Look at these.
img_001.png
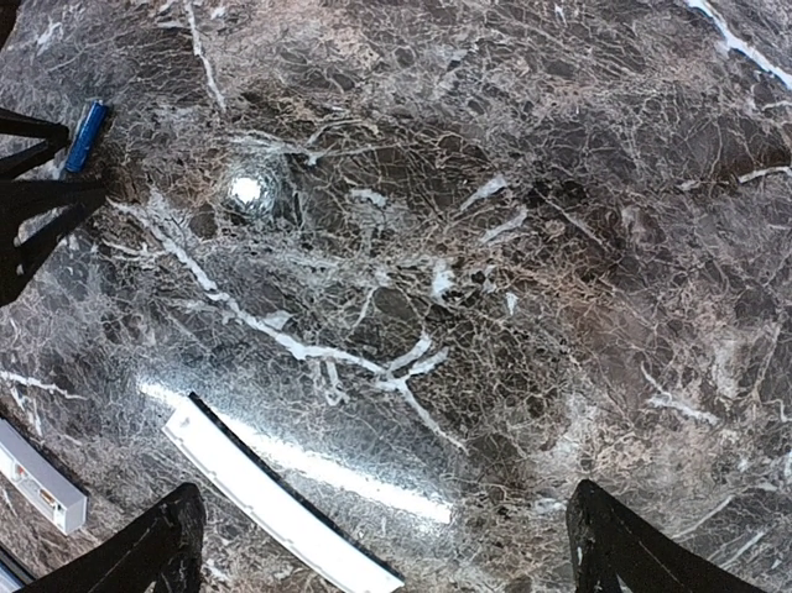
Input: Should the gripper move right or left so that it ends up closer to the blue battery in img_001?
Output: left
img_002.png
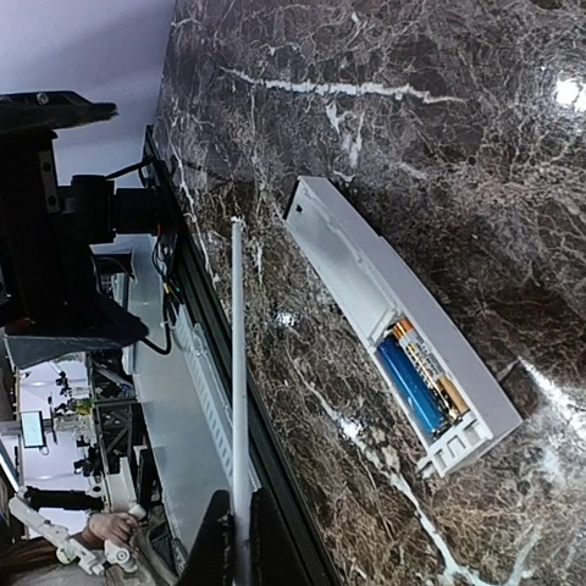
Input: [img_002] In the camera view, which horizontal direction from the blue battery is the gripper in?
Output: left
